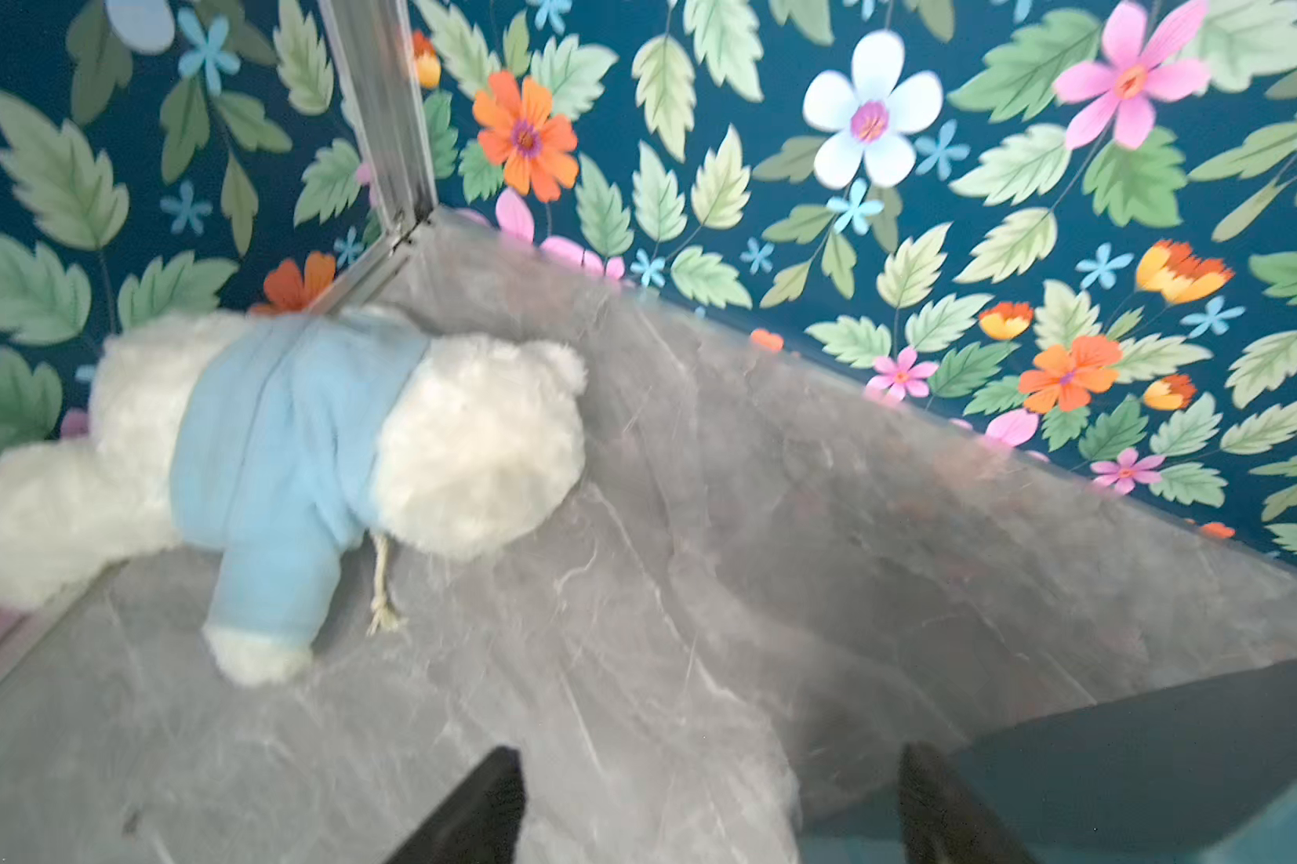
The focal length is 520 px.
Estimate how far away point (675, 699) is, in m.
0.310
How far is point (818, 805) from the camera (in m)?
0.302
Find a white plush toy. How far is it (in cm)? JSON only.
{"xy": [284, 433], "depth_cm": 23.0}
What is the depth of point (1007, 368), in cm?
47.1
